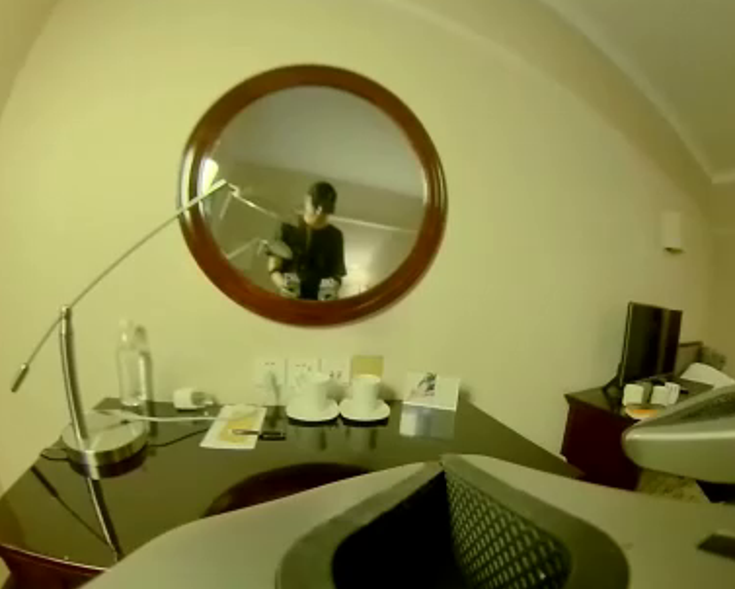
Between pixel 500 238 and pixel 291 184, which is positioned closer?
pixel 291 184

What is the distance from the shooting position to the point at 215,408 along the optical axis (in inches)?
30.24

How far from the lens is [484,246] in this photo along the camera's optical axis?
3.333 feet

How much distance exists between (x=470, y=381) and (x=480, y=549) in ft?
3.405

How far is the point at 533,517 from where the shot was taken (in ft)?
0.176

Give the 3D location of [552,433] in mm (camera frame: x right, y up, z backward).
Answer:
(870, -686, -1139)

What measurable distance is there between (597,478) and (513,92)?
1808mm

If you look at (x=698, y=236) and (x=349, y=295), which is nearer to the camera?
(x=349, y=295)

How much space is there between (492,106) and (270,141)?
2.793 ft

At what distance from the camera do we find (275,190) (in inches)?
32.92

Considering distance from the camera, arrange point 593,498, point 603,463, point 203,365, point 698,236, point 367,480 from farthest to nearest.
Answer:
point 698,236, point 603,463, point 203,365, point 367,480, point 593,498

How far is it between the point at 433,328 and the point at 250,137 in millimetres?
821

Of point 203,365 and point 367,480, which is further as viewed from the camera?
point 203,365

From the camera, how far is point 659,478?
3.555 feet

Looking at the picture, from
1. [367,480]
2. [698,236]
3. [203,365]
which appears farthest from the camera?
[698,236]

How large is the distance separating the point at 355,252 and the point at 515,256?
24.91 inches

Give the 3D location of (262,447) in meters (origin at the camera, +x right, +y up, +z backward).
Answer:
(-0.245, -0.330, -0.610)

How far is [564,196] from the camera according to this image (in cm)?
112.1

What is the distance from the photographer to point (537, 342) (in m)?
1.094

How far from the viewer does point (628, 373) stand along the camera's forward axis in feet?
3.471

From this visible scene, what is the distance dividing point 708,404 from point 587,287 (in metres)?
1.371

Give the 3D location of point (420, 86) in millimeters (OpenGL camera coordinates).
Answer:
(153, 748, -932)

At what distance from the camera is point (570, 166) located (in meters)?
1.128
